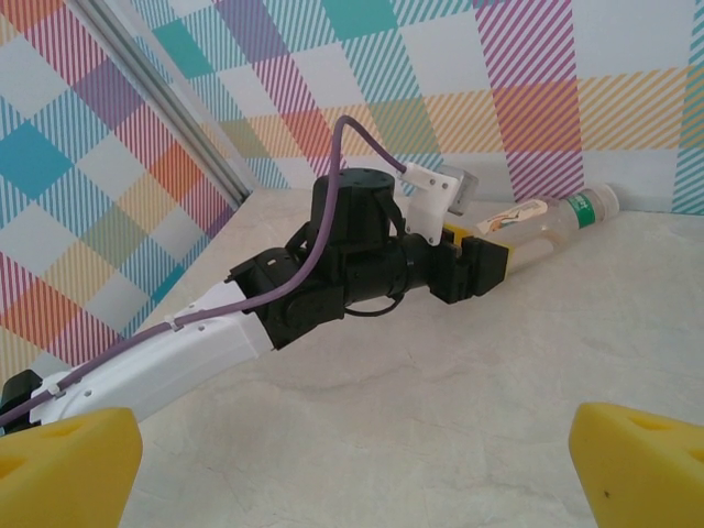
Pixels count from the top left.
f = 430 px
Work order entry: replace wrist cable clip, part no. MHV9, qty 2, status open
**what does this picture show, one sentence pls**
A robot arm with its gripper at a bottle lying on a pale surface, in front of colourful checked panels.

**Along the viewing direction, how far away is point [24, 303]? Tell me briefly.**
Roughly 26.9 inches from the viewpoint.

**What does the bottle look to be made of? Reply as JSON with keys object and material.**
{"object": "bottle", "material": "clear plastic"}

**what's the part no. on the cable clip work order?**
MHV9

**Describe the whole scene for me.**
A black and white robot arm with a purple cable along it reaches across a pale, marbled surface, its gripper at a clear bottle lying on its side. Behind it are panels with a multicoloured checked and striped pattern. Two yellow fingertips show at the lower left and right edges of the view.

